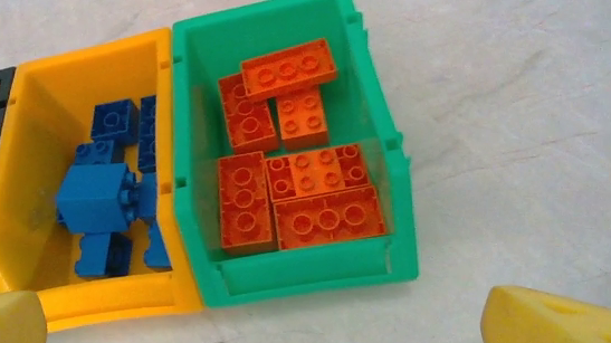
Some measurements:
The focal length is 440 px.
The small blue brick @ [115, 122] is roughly 0.036 metres across.
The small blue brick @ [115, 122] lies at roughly 0.345 metres from the camera.
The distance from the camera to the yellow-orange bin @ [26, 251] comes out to 0.275 metres.
